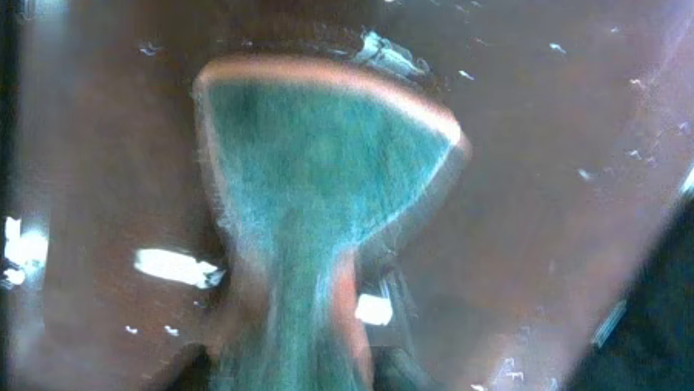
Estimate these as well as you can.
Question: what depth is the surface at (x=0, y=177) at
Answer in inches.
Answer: approximately 5 inches

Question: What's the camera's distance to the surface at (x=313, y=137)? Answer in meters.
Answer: approximately 0.09 meters

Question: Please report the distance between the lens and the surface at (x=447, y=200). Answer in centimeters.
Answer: approximately 13 centimeters

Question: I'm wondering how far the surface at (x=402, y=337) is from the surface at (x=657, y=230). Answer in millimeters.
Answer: approximately 74 millimeters

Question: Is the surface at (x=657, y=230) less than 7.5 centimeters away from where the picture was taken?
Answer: no

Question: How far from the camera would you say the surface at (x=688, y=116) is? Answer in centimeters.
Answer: approximately 13 centimeters

